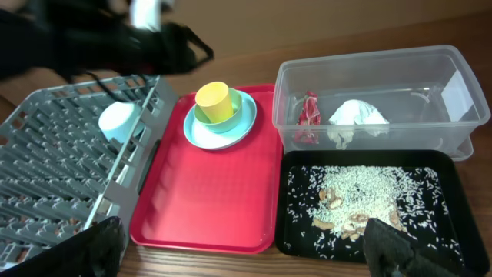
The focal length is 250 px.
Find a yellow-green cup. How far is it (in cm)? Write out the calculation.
Pixel: (212, 97)
Opposite edges: (209, 83), (217, 123)
Apparent span = sqrt((217 - 209)**2 + (123 - 83)**2) = 41 px
Real span ~ 9.4 cm
Depth = focal length * real span / apparent span = 250 * 9.4 / 41 = 57.3 cm
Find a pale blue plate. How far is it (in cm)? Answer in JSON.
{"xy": [211, 141], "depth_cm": 58.7}
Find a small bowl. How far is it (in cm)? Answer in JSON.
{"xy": [221, 127], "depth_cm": 56.5}
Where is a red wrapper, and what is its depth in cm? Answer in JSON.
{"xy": [310, 118], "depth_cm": 53.1}
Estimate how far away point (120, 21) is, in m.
0.30
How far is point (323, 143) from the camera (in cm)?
45.6
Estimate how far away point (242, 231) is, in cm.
44.2
